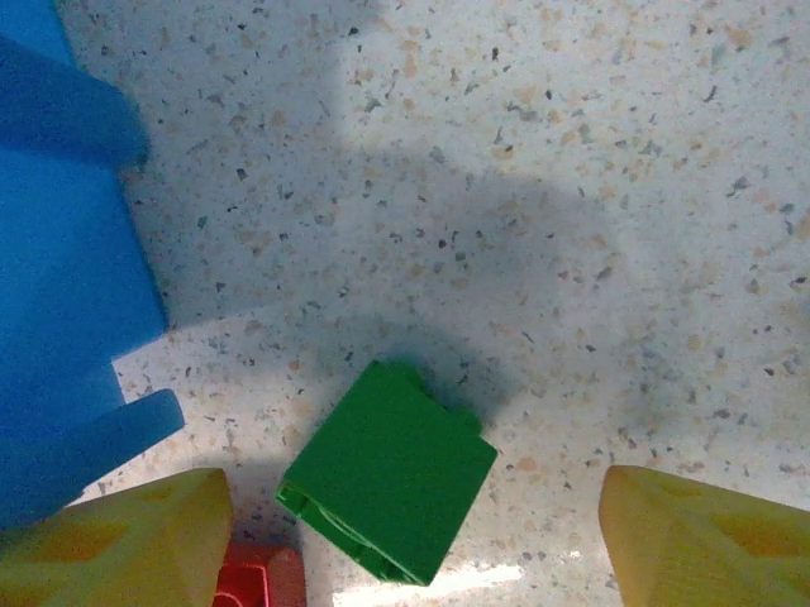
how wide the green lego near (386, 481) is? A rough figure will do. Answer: 3 cm
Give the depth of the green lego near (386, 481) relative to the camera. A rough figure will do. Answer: 9 cm
